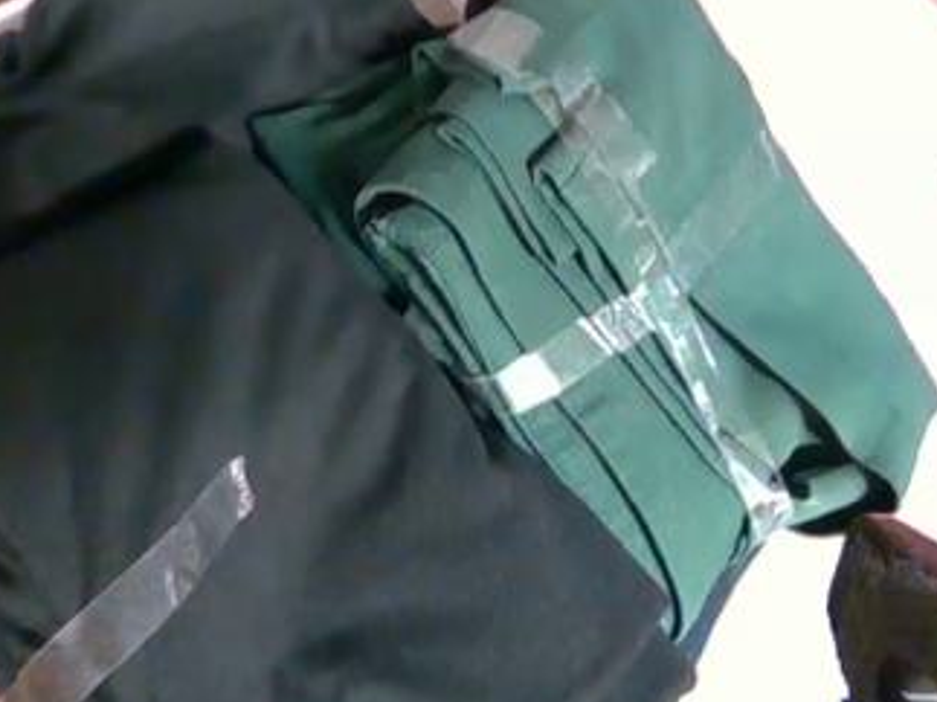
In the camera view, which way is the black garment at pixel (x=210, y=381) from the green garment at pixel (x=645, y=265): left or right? Left
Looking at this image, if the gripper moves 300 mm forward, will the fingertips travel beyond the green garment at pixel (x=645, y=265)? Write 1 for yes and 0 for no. 1
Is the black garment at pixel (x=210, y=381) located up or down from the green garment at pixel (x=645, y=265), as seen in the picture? Down
